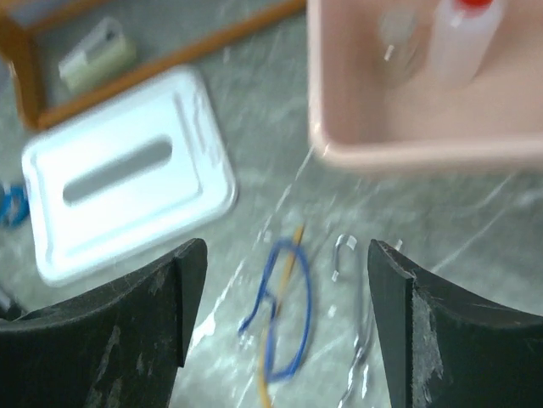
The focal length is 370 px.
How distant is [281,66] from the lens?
0.480 m

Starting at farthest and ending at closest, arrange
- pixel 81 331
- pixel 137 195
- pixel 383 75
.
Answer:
pixel 137 195, pixel 383 75, pixel 81 331

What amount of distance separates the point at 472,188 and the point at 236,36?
349 millimetres

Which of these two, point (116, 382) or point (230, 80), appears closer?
point (116, 382)

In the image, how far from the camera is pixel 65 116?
1.781 ft

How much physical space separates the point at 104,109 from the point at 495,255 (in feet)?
1.729

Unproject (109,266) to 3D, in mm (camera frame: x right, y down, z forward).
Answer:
(-208, 80, 490)

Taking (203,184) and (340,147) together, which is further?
(203,184)

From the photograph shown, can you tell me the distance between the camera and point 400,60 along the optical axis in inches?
15.40

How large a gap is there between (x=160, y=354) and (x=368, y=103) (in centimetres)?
38.8

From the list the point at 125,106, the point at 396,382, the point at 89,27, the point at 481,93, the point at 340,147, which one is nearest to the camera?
the point at 396,382

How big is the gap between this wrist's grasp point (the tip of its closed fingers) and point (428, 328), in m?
0.077

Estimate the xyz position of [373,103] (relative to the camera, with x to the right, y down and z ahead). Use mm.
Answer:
(122, -120, 429)

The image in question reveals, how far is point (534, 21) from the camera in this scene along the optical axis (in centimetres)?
36.9

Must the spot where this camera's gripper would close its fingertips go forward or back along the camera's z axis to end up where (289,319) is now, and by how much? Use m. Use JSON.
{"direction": "forward", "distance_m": 0.261}

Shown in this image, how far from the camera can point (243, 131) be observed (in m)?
0.477

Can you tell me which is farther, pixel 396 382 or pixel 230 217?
pixel 230 217

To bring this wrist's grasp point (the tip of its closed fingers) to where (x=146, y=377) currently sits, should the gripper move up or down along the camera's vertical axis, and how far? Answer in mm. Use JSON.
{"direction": "down", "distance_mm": 28}

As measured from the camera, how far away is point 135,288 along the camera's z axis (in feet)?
0.317

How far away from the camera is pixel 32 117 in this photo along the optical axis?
0.551m

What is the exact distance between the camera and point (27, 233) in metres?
0.543

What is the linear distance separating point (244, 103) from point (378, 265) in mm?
396

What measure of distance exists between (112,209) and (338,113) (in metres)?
0.327

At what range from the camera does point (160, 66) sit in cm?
51.0

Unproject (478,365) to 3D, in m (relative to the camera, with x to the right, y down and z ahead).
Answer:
(0.034, 0.027, 0.058)

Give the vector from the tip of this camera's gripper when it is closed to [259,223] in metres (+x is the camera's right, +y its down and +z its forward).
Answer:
(-0.020, 0.006, 0.295)

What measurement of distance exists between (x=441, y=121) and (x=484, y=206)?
0.105 m
